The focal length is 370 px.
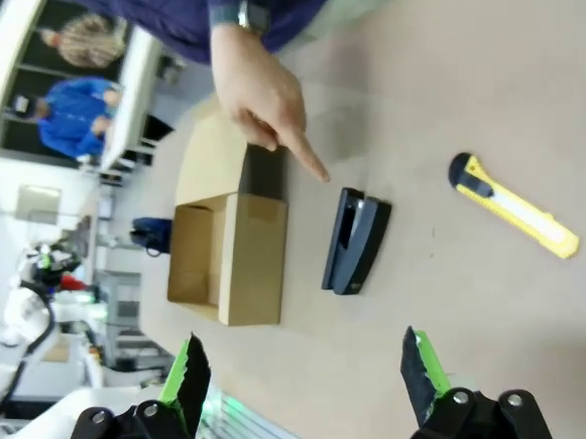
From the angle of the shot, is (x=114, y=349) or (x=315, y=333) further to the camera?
(x=114, y=349)

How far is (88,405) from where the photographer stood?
0.699 metres

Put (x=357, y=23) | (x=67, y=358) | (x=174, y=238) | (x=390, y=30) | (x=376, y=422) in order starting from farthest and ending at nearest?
1. (x=67, y=358)
2. (x=174, y=238)
3. (x=357, y=23)
4. (x=390, y=30)
5. (x=376, y=422)

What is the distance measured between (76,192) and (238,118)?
6042 millimetres

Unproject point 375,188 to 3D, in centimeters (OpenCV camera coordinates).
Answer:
(9.6, -3.6, 41.8)

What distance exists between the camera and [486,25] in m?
0.313

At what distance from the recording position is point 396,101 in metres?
0.406

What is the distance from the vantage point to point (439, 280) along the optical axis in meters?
0.339

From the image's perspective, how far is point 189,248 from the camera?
0.687m

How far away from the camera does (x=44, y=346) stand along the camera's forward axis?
0.815 metres

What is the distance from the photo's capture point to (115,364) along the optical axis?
2.122 m

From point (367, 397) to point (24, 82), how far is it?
6.774 m

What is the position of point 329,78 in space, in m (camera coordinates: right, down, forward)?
(0.052, -0.206, 0.505)

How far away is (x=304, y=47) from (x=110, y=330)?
7.216ft

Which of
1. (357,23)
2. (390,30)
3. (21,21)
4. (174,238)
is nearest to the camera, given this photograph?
(390,30)

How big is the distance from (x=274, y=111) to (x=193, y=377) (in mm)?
296

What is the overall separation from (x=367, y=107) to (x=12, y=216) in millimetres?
6185

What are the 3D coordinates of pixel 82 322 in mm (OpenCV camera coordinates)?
(-1587, 760, 2366)

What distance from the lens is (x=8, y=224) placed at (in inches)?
180.46

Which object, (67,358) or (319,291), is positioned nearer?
(319,291)

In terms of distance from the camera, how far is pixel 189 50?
65.0 centimetres

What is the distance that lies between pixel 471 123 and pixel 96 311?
2520 millimetres
